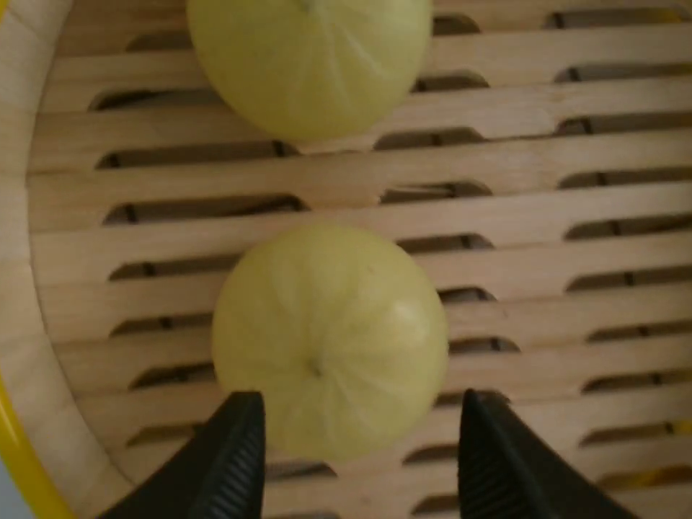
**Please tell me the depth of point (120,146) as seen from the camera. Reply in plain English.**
Somewhere near 15.7 centimeters.

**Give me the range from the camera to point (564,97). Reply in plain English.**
17.0 centimeters, roughly.

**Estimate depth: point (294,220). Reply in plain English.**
Maybe 16.2 centimeters.

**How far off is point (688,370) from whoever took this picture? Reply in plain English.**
Maybe 17.6 centimeters.

